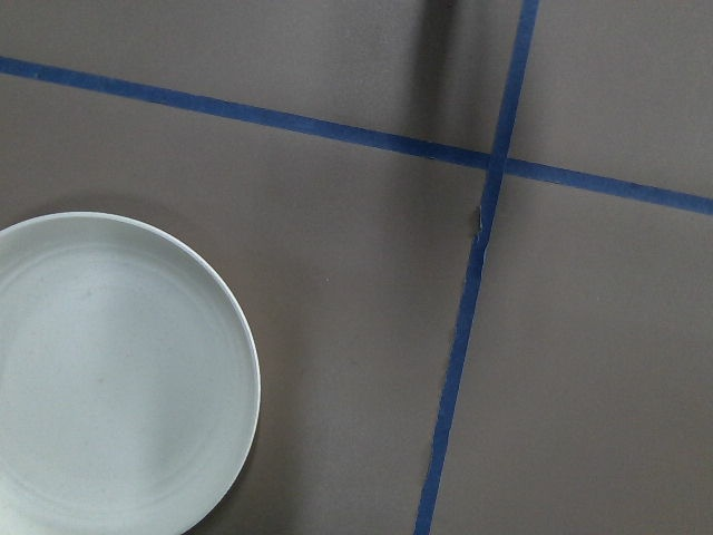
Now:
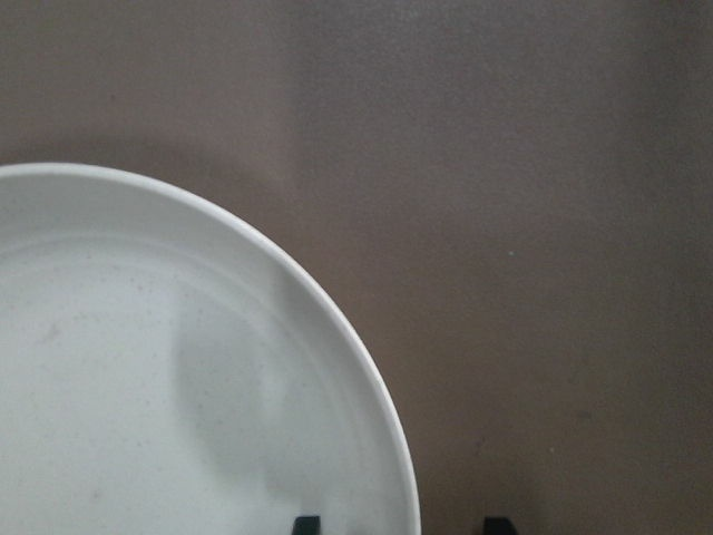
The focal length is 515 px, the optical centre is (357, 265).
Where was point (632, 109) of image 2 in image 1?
[391, 219]
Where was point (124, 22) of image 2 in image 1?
[144, 139]
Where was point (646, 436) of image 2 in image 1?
[383, 378]
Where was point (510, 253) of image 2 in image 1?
[327, 281]
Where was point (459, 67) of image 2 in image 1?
[312, 187]
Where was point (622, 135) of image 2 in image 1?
[386, 230]
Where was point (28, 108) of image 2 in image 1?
[86, 175]
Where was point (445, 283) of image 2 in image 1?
[293, 292]
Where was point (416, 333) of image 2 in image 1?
[276, 315]
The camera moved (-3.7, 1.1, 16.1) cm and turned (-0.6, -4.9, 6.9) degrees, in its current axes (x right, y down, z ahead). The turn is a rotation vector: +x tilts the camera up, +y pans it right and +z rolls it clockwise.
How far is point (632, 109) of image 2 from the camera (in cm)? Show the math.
In image 1: (391, 219)
Lens distortion: small
Without the rotation = (391, 219) rotated by (0.6, 4.9, -6.9) degrees = (429, 207)
Disparity in x = 429 - 632 = -203 px
Pixels from centre = 429 - 357 = 72 px
Depth = (focal length * move right - pixels from centre * move ahead) / disparity = (515 * (-3.7) - 72 * 16.1) / (-203) = (-1905.5 - 1159.2) / (-203) = -3064.7 / (-203) = 15.1 cm
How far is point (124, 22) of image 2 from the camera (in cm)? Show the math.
In image 1: (144, 139)
Lens distortion: small
Without the rotation = (144, 139) rotated by (0.6, 4.9, -6.9) degrees = (180, 161)
Disparity in y = 161 - 22 = 139 px
Pixels from centre = 161 - 265 = -104 px
Depth = (focal length * move down - pixels from centre * move ahead) / disparity = (515 * 1.1 - (-104) * 16.1) / 139 = (566.5 - (-1674.4)) / 139 = 2240.9 / 139 = 16.1 cm
